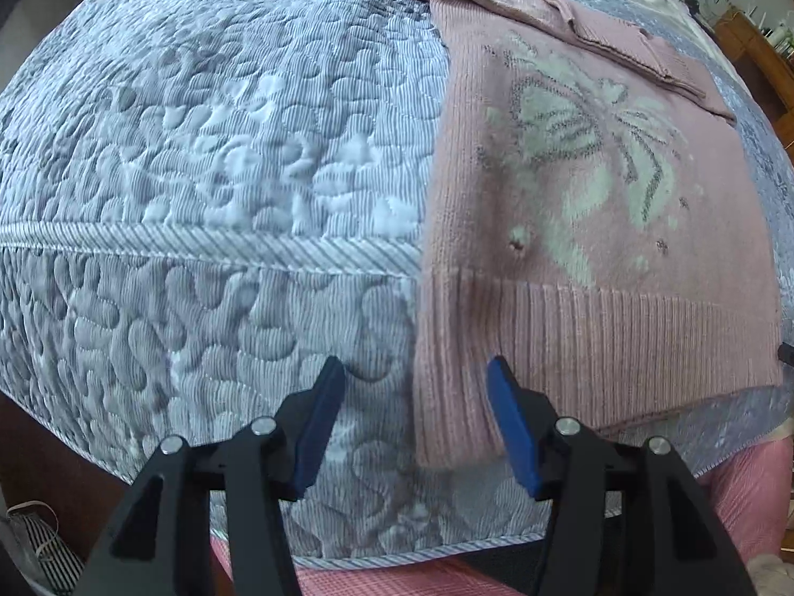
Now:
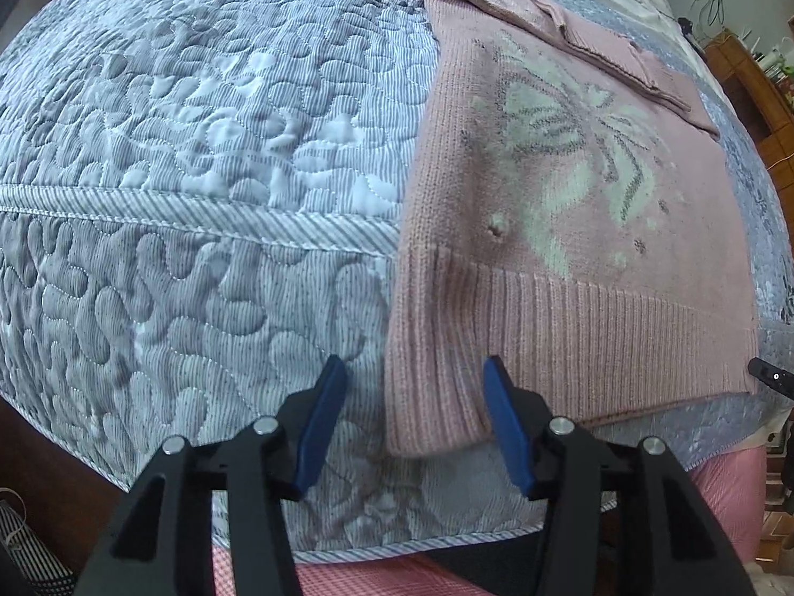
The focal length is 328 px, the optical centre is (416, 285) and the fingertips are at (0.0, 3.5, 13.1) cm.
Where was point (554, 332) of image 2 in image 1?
[578, 341]
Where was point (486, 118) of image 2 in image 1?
[502, 130]
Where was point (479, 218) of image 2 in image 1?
[500, 234]
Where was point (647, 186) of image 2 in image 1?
[667, 183]
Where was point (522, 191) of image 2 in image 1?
[542, 202]
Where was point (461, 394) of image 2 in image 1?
[487, 410]
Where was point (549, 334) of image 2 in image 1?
[574, 343]
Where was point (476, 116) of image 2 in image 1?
[491, 130]
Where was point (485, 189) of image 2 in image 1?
[504, 204]
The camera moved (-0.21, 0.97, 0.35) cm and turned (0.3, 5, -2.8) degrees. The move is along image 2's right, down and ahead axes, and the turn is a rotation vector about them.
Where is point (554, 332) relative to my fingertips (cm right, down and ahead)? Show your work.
In image 1: (578, 341)
Lens distortion: too large to triangulate
Depth ~ 15.7 cm
Right of the camera ~ 7.1 cm
Down from the camera ~ 2.5 cm
From the fingertips = (right, down, depth) - fingertips = (7.1, 2.5, 15.7) - (0.0, 3.5, 13.1) = (7.1, -1.0, 2.6) cm
Between the fingers? no
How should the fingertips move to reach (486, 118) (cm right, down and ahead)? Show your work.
In image 1: (502, 130)
Lens distortion: too large to triangulate
Depth ~ 15.4 cm
Right of the camera ~ 3.7 cm
Down from the camera ~ -8.8 cm
From the fingertips = (right, down, depth) - fingertips = (3.7, -8.8, 15.4) - (0.0, 3.5, 13.1) = (3.7, -12.3, 2.3) cm
Between the fingers? no
